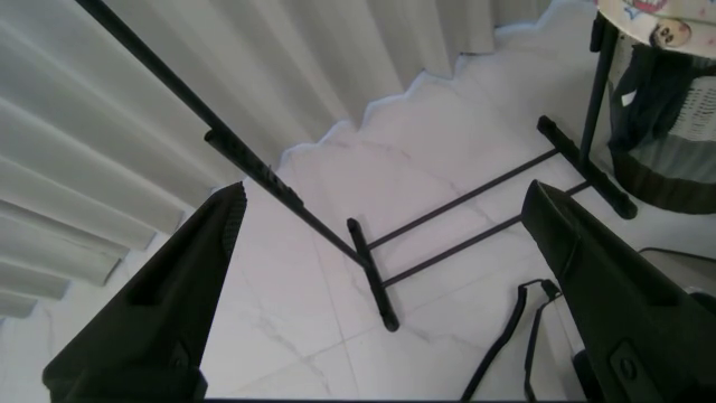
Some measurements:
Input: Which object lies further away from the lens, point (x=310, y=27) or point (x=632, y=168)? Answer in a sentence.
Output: From the camera's viewpoint, the farther of point (x=310, y=27) and point (x=632, y=168) is point (x=310, y=27).
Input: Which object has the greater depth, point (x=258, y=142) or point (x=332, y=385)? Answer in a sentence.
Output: When point (x=258, y=142) and point (x=332, y=385) are compared by camera distance, the farther is point (x=258, y=142).
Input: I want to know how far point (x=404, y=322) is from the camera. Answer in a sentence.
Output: Looking through the camera, point (x=404, y=322) is about 108.7 cm away.
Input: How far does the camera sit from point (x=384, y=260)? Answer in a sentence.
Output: Point (x=384, y=260) sits 119.7 cm from the camera.
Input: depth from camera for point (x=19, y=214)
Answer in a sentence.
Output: From the look of it, point (x=19, y=214) is 129.2 cm from the camera.
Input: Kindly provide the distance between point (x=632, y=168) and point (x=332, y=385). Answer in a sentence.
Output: The segment joining point (x=632, y=168) and point (x=332, y=385) has a length of 101.0 cm.
